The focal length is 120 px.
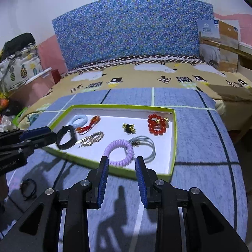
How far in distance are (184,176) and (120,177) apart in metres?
0.101

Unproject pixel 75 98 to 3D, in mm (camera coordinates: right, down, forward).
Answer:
(-199, -111, 435)

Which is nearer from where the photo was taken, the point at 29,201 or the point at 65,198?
the point at 65,198

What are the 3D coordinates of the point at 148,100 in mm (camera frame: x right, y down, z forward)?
(64, -72, 333)

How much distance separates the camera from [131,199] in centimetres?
14.5

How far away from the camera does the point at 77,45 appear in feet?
3.674

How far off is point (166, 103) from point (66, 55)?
4.952 feet

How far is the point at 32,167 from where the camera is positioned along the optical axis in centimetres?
20.2

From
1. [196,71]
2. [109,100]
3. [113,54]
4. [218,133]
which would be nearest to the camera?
[218,133]

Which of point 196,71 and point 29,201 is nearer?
point 29,201

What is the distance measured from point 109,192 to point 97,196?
0.107m

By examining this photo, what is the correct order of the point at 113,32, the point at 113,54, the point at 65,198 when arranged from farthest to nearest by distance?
the point at 113,54, the point at 113,32, the point at 65,198

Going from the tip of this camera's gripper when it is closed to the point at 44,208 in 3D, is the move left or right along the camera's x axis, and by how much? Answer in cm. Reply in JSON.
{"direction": "left", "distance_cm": 4.3}

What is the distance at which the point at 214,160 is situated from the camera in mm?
162

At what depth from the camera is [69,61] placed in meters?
1.258

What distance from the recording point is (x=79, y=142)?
245 mm

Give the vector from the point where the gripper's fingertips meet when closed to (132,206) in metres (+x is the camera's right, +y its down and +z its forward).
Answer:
(0.014, 0.069, 0.010)

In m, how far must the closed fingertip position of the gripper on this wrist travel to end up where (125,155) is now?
0.076

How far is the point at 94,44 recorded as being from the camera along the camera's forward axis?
43.93 inches

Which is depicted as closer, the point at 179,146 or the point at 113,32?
the point at 179,146

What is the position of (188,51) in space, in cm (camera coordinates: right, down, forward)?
(72.7, -87.2, 105.0)

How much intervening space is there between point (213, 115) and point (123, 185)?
0.270 metres

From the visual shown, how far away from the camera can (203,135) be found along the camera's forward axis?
0.208m

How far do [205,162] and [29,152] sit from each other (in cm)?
26.4

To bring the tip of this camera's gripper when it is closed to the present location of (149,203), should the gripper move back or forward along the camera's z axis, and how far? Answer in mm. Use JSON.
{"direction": "back", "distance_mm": 66}

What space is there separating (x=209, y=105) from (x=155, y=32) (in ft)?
3.889

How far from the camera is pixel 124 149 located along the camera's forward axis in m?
0.210
